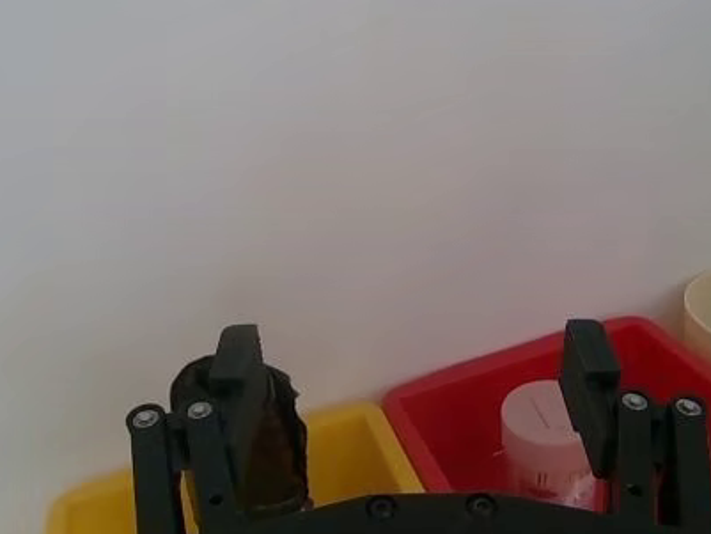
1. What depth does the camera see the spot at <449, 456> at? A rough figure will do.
Approximately 16 inches.
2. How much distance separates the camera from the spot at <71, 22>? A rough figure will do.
About 12 inches from the camera.
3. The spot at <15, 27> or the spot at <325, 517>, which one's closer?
That's the spot at <325, 517>.
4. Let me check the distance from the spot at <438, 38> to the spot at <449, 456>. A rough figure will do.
My estimate is 9 inches.
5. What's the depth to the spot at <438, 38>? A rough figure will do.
Approximately 14 inches.
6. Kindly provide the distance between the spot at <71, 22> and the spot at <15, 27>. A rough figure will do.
About 1 inch, straight-line.
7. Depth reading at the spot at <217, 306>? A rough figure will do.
Depth: 15 inches.
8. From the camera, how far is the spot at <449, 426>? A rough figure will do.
The depth is 16 inches.
